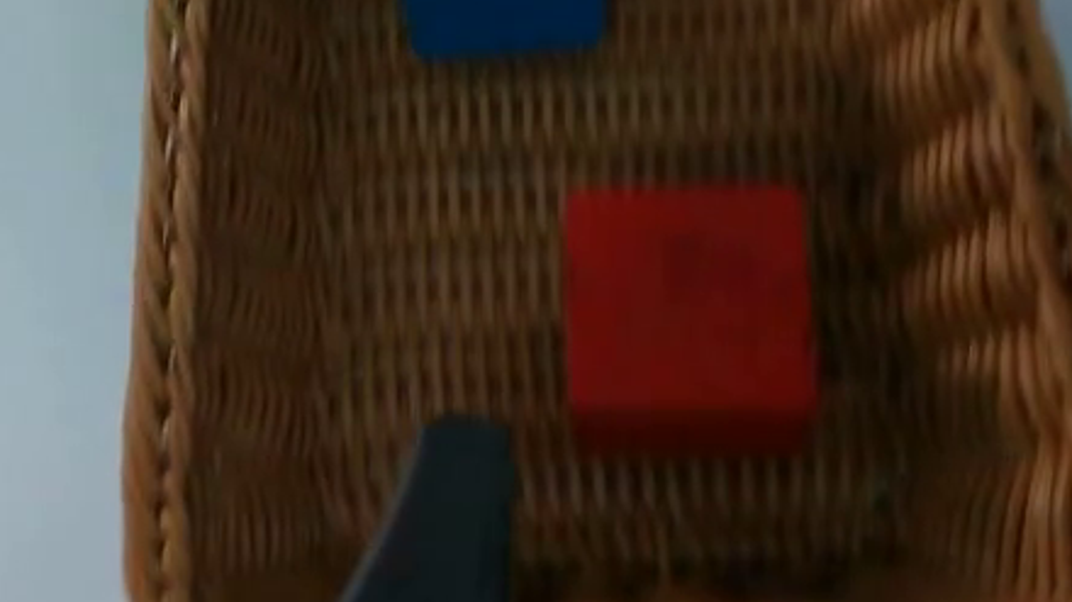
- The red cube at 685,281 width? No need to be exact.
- ~5cm.
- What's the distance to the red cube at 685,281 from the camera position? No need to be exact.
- ~30cm.
